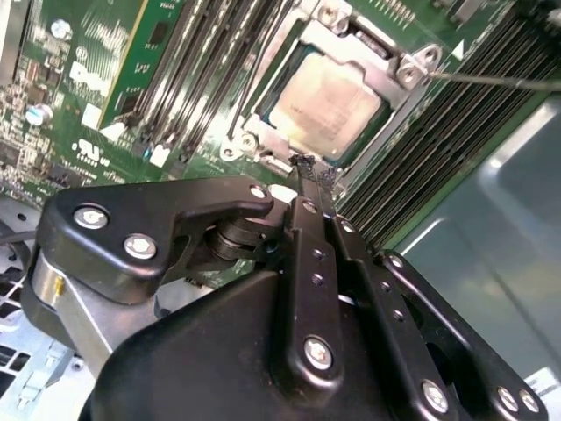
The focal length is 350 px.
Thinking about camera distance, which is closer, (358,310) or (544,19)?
(358,310)

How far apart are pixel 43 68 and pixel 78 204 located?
13.4 centimetres

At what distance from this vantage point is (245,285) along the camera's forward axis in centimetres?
8.0

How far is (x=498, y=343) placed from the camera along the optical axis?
137 millimetres

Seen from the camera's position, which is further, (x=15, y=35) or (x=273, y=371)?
(x=15, y=35)

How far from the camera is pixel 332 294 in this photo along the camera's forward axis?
0.264ft

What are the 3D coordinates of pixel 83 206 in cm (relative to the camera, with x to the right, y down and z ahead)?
(-4.1, 0.0, 7.2)

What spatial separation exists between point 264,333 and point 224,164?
0.13 metres

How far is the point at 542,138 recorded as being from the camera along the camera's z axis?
0.17 meters

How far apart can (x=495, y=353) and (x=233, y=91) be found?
146 mm

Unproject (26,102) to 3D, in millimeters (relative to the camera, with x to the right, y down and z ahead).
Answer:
(-128, -54, 174)

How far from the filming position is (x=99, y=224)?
0.230 ft

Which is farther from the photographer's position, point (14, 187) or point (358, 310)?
point (14, 187)

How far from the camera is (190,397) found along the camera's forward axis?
0.05 meters

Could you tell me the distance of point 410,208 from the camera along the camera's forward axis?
7.95 inches

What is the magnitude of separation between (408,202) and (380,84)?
71mm

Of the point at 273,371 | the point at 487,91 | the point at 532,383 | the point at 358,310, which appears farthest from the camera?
the point at 487,91

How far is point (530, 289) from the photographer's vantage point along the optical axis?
0.446 feet

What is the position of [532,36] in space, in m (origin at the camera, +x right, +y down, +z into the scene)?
(0.113, -0.077, 0.154)

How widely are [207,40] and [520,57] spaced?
14.4 centimetres

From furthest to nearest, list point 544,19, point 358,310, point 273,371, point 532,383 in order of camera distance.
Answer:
point 544,19, point 532,383, point 358,310, point 273,371

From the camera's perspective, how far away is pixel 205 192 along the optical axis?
0.330ft

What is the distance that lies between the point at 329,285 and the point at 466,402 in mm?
45
